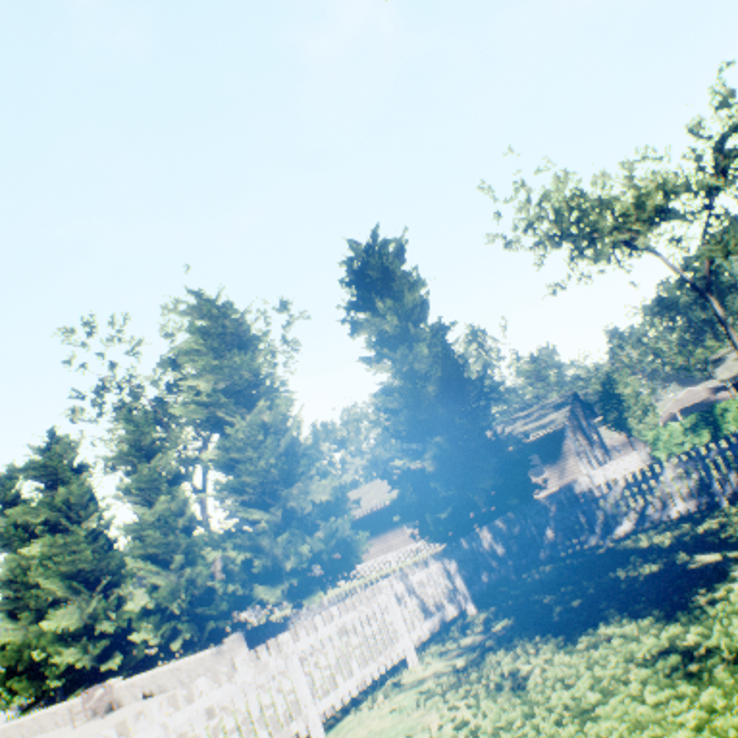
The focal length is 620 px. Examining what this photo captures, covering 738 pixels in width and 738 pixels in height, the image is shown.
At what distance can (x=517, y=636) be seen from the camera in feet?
28.4

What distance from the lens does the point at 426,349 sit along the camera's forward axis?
1966 centimetres

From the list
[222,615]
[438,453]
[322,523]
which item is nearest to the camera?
[438,453]

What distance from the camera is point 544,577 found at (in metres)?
13.2

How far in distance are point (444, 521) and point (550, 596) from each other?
841cm

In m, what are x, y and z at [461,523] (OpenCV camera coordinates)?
(2.90, 4.87, 18.90)

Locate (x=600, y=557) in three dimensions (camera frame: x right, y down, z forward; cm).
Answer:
(481, 396, 1246)

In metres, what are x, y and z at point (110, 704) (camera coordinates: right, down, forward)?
(-9.37, 12.26, 22.05)

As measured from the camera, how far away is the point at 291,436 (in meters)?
22.9

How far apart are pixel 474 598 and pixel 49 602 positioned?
25.0 meters

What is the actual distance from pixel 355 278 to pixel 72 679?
20.3 metres

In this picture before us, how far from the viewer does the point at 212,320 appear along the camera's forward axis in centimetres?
2341

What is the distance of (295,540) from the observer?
21597 mm

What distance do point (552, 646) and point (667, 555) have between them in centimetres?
368

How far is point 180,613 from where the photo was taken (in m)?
23.5

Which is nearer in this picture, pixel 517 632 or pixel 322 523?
pixel 517 632

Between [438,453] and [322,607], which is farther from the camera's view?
[322,607]

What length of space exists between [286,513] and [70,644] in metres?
10.6

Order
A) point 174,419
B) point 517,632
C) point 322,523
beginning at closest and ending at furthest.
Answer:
point 517,632, point 322,523, point 174,419

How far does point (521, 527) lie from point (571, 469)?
2395cm

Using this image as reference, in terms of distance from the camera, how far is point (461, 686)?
7.54 metres

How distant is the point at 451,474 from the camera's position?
1937 cm

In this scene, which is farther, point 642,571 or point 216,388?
point 216,388
